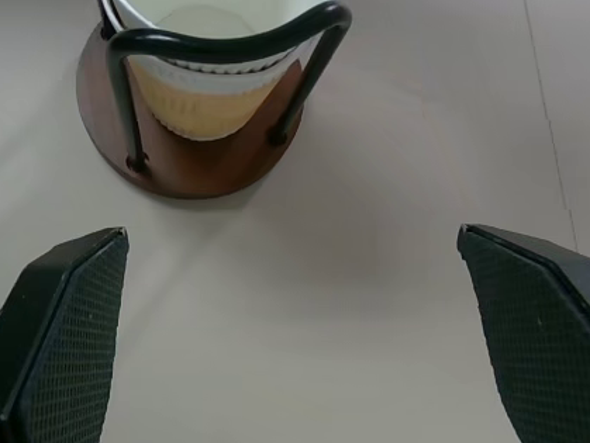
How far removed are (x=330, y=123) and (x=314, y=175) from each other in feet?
0.095

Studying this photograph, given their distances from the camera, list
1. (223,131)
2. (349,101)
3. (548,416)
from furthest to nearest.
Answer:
1. (349,101)
2. (223,131)
3. (548,416)

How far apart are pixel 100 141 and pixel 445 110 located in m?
0.178

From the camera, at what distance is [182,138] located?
0.252 meters

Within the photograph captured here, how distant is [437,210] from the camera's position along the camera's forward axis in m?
0.286

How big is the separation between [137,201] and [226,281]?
2.15 inches

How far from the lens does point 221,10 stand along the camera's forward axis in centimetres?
21.6

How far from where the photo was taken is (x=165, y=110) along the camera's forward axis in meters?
0.205

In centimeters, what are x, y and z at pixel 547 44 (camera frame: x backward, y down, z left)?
(-32.7, -10.2, -14.3)

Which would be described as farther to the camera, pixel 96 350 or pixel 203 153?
pixel 203 153

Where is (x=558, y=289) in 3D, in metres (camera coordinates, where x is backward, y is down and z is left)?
(-0.077, 0.009, -0.034)

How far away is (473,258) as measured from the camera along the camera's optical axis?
104 millimetres

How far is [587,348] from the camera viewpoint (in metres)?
0.071

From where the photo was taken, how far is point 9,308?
67 mm

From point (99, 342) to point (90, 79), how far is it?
0.200 meters

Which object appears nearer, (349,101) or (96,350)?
(96,350)

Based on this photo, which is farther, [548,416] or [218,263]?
[218,263]

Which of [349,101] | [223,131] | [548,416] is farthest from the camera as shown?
[349,101]

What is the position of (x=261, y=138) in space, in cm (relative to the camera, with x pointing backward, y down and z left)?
(-26.2, -3.9, 1.6)

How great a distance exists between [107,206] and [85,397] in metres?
0.183

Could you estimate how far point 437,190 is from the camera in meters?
0.289

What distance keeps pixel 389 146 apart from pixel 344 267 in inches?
2.64

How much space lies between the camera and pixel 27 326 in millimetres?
64
